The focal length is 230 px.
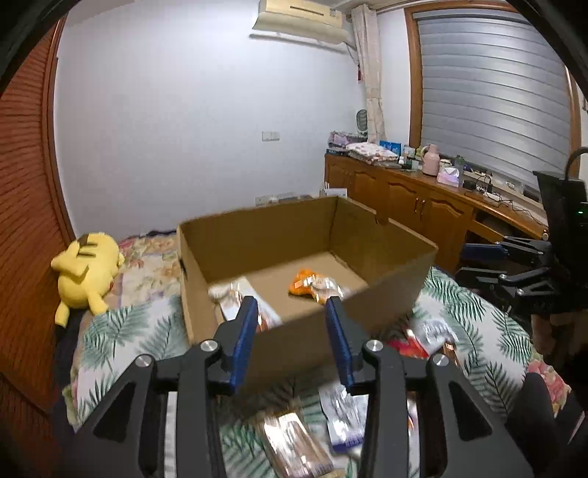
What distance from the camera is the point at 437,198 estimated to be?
1222 mm

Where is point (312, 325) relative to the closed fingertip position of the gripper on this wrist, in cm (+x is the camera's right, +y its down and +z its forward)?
(1.7, 3.4, 5.2)

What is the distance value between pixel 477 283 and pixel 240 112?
198.3cm

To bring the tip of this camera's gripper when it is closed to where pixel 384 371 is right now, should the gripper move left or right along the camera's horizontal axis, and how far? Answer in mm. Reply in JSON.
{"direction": "right", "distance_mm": 30}

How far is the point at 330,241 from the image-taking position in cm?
47.5

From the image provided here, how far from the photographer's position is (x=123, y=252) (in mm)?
884

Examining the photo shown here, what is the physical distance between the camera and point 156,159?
4.883 feet

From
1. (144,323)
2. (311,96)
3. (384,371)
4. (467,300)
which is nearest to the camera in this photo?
(384,371)

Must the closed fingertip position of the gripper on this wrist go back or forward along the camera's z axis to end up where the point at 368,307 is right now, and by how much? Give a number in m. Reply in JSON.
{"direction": "forward", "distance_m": 0.091}

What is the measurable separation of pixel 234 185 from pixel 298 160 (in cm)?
67.3

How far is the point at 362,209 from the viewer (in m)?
0.382

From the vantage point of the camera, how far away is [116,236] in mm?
1565

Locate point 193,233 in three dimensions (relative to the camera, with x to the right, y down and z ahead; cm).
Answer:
(-15.8, -1.7, 33.4)

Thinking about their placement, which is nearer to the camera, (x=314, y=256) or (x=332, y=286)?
(x=332, y=286)

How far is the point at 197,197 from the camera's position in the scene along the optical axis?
5.969 ft

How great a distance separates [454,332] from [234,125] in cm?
196.5

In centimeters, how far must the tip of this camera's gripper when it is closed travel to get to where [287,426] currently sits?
14.7

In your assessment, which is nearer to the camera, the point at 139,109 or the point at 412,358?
the point at 412,358

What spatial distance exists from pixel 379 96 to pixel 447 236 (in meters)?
1.442

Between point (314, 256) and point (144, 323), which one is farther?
point (314, 256)

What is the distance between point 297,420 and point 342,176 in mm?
2112

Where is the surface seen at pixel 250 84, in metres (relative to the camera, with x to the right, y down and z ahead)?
(-0.360, -1.365, 1.552)

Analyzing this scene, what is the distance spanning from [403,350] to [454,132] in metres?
1.862

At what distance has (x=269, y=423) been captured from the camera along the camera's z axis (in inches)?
6.69

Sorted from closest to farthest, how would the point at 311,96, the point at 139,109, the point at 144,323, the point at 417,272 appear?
the point at 417,272 < the point at 144,323 < the point at 139,109 < the point at 311,96

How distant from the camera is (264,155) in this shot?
1.939 metres

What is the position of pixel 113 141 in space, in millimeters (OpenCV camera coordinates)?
(-1419, -807, 1220)
